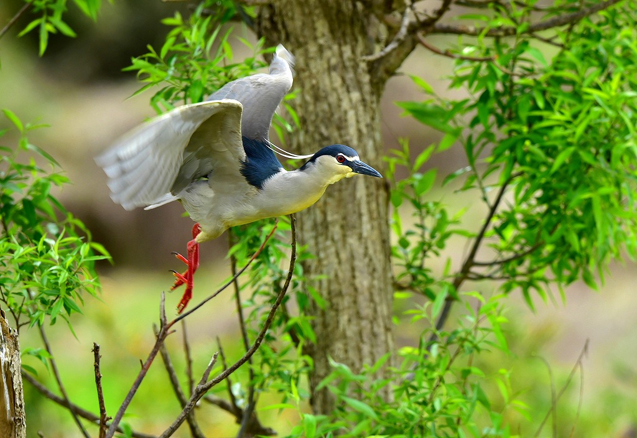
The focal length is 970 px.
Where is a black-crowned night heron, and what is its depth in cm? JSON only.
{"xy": [222, 162], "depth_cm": 223.2}
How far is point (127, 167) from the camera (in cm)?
203.9
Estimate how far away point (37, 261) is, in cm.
265.8
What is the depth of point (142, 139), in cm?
202.8
